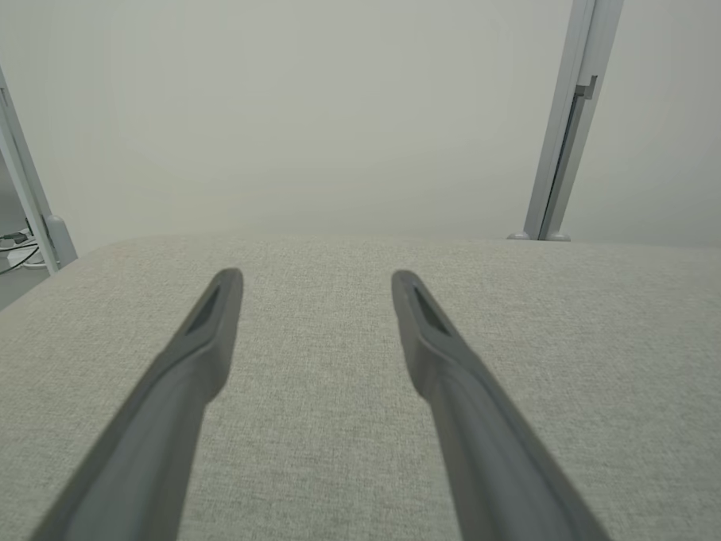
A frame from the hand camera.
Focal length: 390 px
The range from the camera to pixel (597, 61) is 583 millimeters.
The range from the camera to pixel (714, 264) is 388 millimeters.
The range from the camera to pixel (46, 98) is 657 millimeters.
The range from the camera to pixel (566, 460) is 204 millimeters.
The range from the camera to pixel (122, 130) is 680 millimeters.
